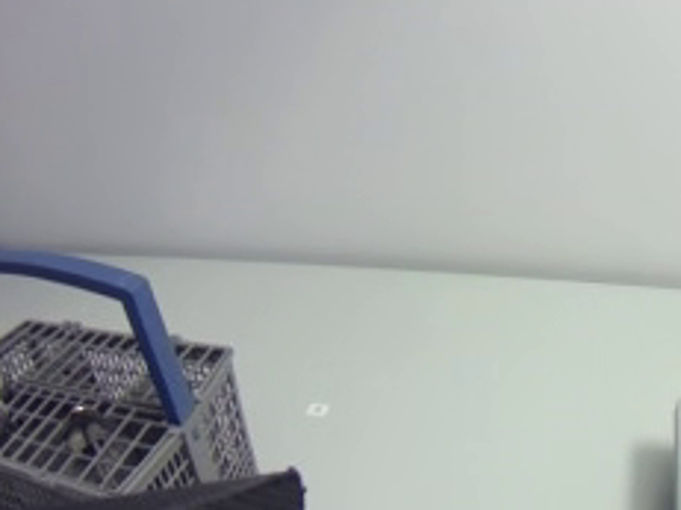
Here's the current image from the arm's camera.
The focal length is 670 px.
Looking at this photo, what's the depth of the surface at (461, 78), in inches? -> approximately 27.2 inches
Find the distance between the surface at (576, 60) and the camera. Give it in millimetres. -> approximately 641 millimetres
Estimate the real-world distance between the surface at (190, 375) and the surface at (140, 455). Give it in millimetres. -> approximately 72 millimetres
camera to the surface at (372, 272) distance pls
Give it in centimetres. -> approximately 79.5 centimetres
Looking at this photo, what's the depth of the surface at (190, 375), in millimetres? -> approximately 429 millimetres
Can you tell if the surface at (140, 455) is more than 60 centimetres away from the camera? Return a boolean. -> false
